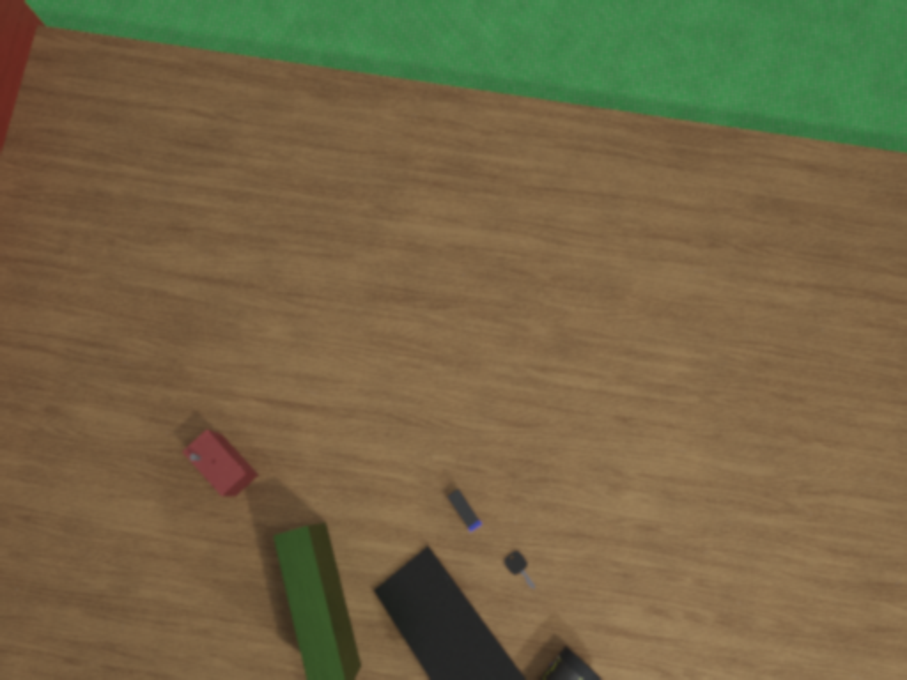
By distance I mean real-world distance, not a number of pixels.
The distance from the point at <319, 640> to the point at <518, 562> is 28.8 cm.
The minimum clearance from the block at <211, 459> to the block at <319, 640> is 8.9 cm.
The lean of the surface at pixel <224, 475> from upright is 89°.
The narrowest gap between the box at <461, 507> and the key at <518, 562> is 5.4 cm.
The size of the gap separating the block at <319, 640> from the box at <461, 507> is 16.3 cm.
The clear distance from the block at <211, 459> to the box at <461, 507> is 25.4 cm.
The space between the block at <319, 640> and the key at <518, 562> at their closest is 21.2 cm.
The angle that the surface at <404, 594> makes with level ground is 30°.
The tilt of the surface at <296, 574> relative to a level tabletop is 0°.
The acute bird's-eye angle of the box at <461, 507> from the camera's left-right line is 56°.
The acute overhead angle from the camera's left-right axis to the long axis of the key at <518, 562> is 54°.
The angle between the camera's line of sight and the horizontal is 79°.
